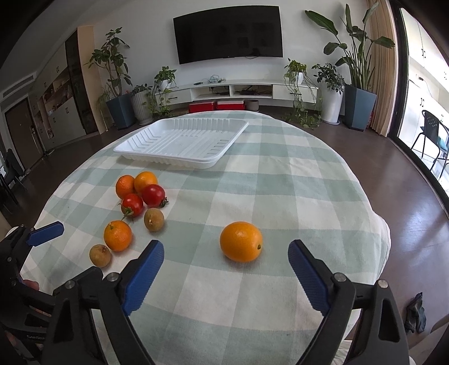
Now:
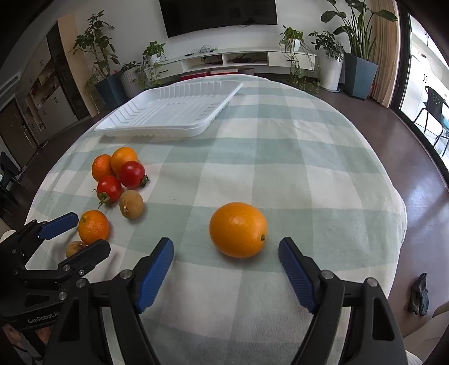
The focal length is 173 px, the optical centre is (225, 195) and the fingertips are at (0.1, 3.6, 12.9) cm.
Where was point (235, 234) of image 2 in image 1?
[239, 243]
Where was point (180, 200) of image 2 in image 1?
[194, 219]
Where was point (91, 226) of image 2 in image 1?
[118, 233]
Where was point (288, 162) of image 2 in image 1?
[281, 194]
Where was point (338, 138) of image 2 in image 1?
[326, 172]
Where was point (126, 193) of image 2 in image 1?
[151, 209]
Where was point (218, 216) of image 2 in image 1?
[227, 230]
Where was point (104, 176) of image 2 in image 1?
[128, 194]
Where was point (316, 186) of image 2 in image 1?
[303, 212]
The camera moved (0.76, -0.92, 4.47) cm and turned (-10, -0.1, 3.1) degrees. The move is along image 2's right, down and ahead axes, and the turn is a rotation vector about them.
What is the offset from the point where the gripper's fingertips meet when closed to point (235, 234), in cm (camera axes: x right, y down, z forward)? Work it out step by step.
In image 1: (239, 243)
Lens distortion: small
With the camera's turn undone = (239, 243) rotated by (10, 0.1, -3.1) degrees = (241, 211)
Shift in y = 211 − 234 = -23 px
Pixels from centre = 211 − 195 = 16 px
Depth = (focal length × move down − pixels from centre × move ahead) ÷ shift = (173 × (-0.92) − 16 × 4.47) ÷ (-23) = (-159.16 − 71.52) ÷ (-23) = -230.68 ÷ (-23) = 10.0 cm
Right of the camera = (x − centre x) × depth ÷ focal length = (235 − 225) × 10.0 ÷ 173 = 0.6 cm
Down from the camera = (y − centre y) × depth ÷ focal length = (234 − 195) × 10.0 ÷ 173 = 2.3 cm
Offset = (right, down, depth) − fingertips = (0.6, 2.3, 10.0) − (0.1, 3.6, 12.9) = (0.5, -1.3, -2.9) cm
Would closing now pinch that exact spot? no
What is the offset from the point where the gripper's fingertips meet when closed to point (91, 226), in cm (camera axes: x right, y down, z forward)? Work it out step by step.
In image 1: (118, 233)
Lens distortion: too large to triangulate
Depth by eye ≈ 12.5 cm
Right of the camera ≈ -12.6 cm
Down from the camera ≈ 3.0 cm
Offset = (right, down, depth) − fingertips = (-12.6, 3.0, 12.5) − (0.1, 3.6, 12.9) = (-12.7, -0.6, -0.4) cm
Would closing now pinch that exact spot? no
